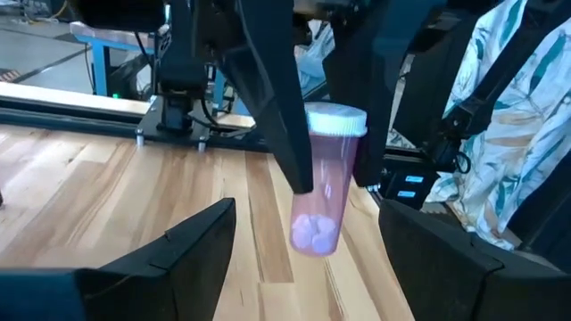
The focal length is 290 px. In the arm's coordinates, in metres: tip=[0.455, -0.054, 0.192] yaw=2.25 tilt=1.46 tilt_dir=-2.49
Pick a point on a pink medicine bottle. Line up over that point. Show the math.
Pink medicine bottle: at (323, 191)
Spot straight below the gripper: (314, 213)
Error right in the picture ≈ 0.003 m
Error up in the picture ≈ 0.005 m
Picture right, in the arm's axes = (cos(yaw), sin(yaw)) = (cos(2.25), sin(2.25)) = (-0.628, 0.778)
Picture up, in the arm's axes = (-sin(yaw), cos(yaw)) = (-0.778, -0.628)
Move = error right × picture right + error up × picture up = 0.003 × (-0.628, 0.778) + 0.005 × (-0.778, -0.628) = (-0.006, -0.001) m
New position = tip + move = (0.455, -0.054) + (-0.006, -0.001) = (0.449, -0.055) m
Distance to move = √((-0.006)² + (-0.001)²) = 0.006 m
Lined up before the move (within 0.02 m)? 0.006 < 0.02, so yes
